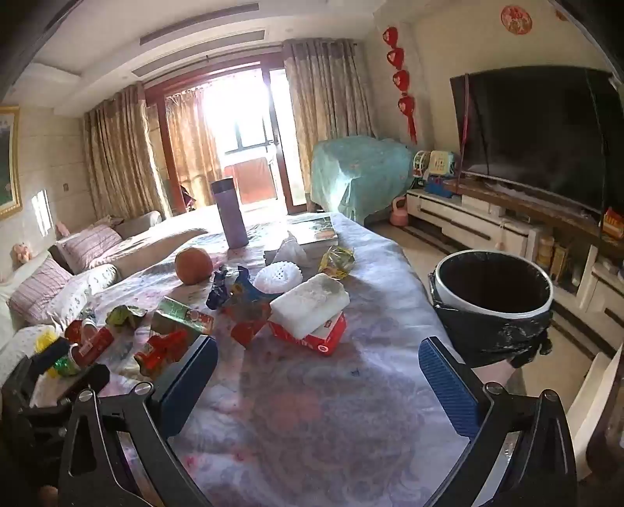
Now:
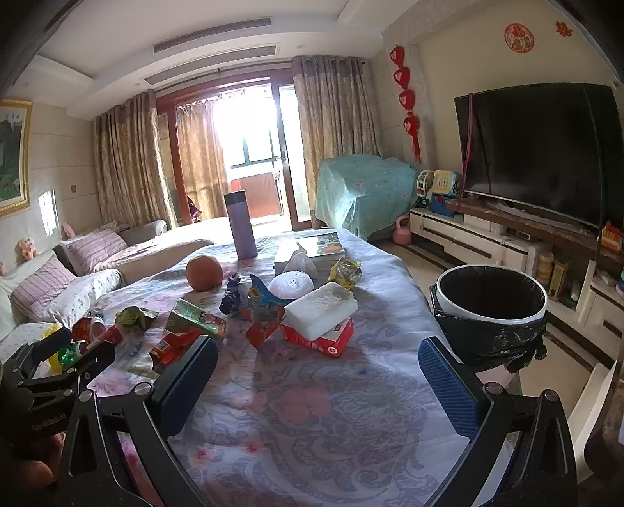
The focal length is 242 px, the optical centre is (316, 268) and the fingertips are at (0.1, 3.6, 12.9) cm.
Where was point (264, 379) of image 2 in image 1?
[252, 381]
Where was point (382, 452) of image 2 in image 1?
[375, 462]
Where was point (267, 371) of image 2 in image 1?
[255, 372]
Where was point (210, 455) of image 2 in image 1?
[199, 464]
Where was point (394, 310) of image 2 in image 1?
[391, 302]
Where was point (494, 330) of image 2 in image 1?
[497, 325]
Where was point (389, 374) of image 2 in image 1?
[385, 375]
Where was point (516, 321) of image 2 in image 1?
[520, 315]
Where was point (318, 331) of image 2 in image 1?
[306, 328]
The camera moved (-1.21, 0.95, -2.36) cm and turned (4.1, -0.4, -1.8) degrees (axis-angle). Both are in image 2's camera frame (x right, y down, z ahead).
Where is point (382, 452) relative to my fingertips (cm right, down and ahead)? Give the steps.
In image 1: (375, 462)
Lens distortion: too large to triangulate
Depth by eye ≈ 14.6 cm
Right of the camera ≈ 5.2 cm
Down from the camera ≈ 14.7 cm
From the fingertips = (right, down, depth) - fingertips = (5.2, 14.7, 14.6) - (0.1, 3.6, 12.9) = (5.1, 11.1, 1.7) cm
Between the fingers? no
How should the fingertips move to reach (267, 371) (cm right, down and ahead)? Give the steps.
In image 1: (255, 372)
Lens distortion: small
Corrected for the turn = (255, 372) rotated by (-4.1, 0.4, 1.8) degrees = (251, 391)
Shift in y = 391 - 371 = 20 px
Pixels from centre = 391 - 268 = 123 px
Depth = (focal length * move down - pixels from centre * move ahead) / shift = (242 * 0.95 - 123 * (-2.36)) / 20 = (229.9 - (-290.28)) / 20 = 520.18 / 20 = 26.0 cm
Right of the camera ≈ -5.7 cm
Down from the camera ≈ 11.9 cm
From the fingertips = (right, down, depth) - fingertips = (-5.7, 11.9, 26.0) - (0.1, 3.6, 12.9) = (-5.8, 8.3, 13.1) cm
Between the fingers? no
